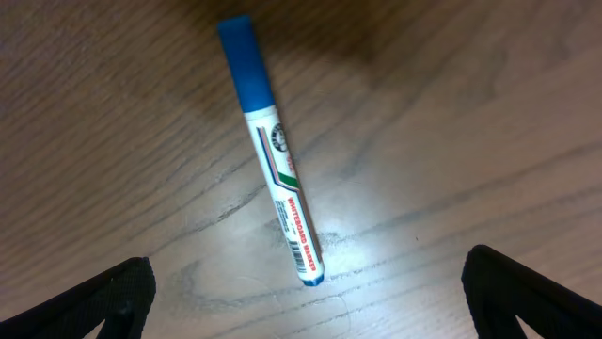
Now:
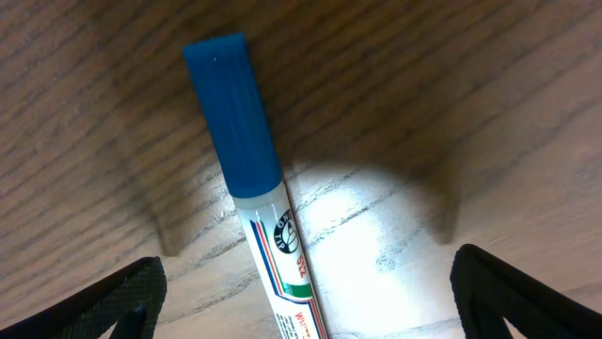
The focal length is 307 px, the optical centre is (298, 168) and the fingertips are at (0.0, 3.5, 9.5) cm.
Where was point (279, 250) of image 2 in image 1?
[275, 148]
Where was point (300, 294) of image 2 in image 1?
[290, 184]
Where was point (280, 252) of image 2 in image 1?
[276, 150]
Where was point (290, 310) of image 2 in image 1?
[284, 195]
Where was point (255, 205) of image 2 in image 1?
[258, 116]
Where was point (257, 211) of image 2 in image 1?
[259, 120]
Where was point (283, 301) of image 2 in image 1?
[279, 188]
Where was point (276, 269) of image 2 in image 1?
[274, 164]
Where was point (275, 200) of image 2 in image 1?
[270, 113]
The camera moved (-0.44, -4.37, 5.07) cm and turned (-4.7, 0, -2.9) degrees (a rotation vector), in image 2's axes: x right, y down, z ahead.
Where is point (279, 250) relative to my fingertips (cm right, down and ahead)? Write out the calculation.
In image 1: (275, 148)
Lens distortion: small
Corrected for the turn = (275, 148) rotated by (4.7, 0, 2.9) degrees = (276, 121)
Parallax in y = 121 − 250 = -129 px
Pixels from centre = 121 − 168 = -47 px
Depth = (focal length × move down − pixels from centre × move ahead) / parallax = (307 × (-4.37) − (-47) × 5.07) / (-129) = (-1341.59 − (-238.29)) / (-129) = -1103.3 / (-129) = 8.6 cm
Right of the camera = (x − centre x) × depth / focal length = (279 − 298) × 8.6 / 307 = -0.5 cm
Down from the camera = (y − centre y) × depth / focal length = (250 − 168) × 8.6 / 307 = 2.3 cm
From the fingertips = (right, down, depth) − fingertips = (-0.5, 2.3, 8.6) − (0.0, 3.5, 9.5) = (-0.5, -1.2, -0.9) cm
If I closed now, would that point be between the fingertips? maybe
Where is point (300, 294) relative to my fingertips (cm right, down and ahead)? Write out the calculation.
In image 1: (290, 184)
Lens distortion: small
Corrected for the turn = (290, 184) rotated by (4.7, 0, 2.9) degrees = (290, 158)
Parallax in y = 158 − 294 = -136 px
Pixels from centre = 158 − 168 = -10 px
Depth = (focal length × move down − pixels from centre × move ahead) / parallax = (307 × (-4.37) − (-10) × 5.07) / (-136) = (-1341.59 − (-50.7)) / (-136) = -1290.89 / (-136) = 9.5 cm
Right of the camera = (x − centre x) × depth / focal length = (300 − 298) × 9.5 / 307 = 0.1 cm
Down from the camera = (y − centre y) × depth / focal length = (294 − 168) × 9.5 / 307 = 3.9 cm
From the fingertips = (right, down, depth) − fingertips = (0.1, 3.9, 9.5) − (0.0, 3.5, 9.5) = (0.1, 0.4, 0.0) cm
If I closed now, would that point be between the fingertips? yes
